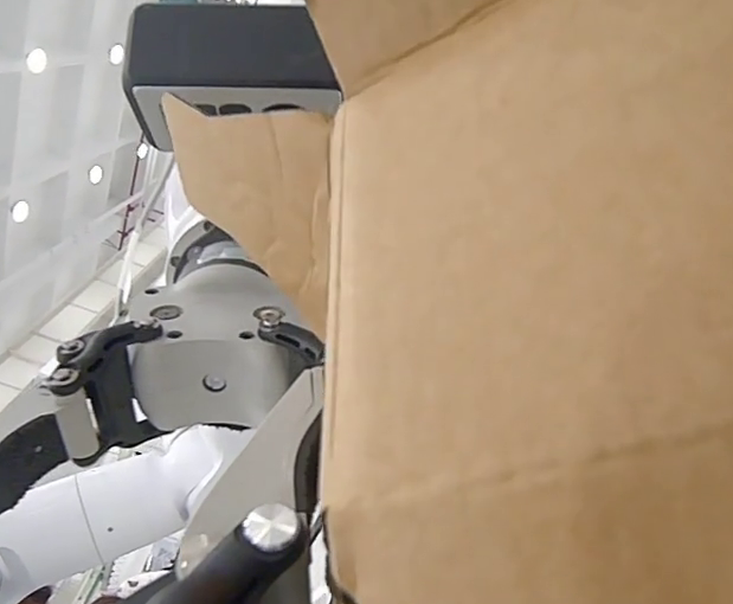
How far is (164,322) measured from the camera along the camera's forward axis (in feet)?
0.667

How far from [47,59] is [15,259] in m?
1.962

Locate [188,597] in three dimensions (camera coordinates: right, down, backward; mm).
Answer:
(-23, 38, -69)

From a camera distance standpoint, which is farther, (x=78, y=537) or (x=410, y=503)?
(x=78, y=537)

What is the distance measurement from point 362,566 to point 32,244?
6891mm

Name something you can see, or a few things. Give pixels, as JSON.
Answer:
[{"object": "broad creased panel", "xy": [688, 479]}]

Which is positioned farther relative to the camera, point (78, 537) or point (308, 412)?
point (78, 537)

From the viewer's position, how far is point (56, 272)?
6291 millimetres

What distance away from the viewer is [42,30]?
17.166 feet

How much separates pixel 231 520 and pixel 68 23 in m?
6.659

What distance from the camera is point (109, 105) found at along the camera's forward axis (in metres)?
6.378

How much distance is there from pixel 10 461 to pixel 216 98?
0.397ft

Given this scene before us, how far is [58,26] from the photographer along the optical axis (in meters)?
5.399

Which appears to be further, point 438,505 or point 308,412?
point 308,412

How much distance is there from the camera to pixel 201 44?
0.535 ft

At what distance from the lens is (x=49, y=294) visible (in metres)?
6.241

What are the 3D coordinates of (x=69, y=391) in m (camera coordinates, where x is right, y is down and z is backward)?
(-0.094, 0.027, -0.175)

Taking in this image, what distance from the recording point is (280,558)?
0.075 metres
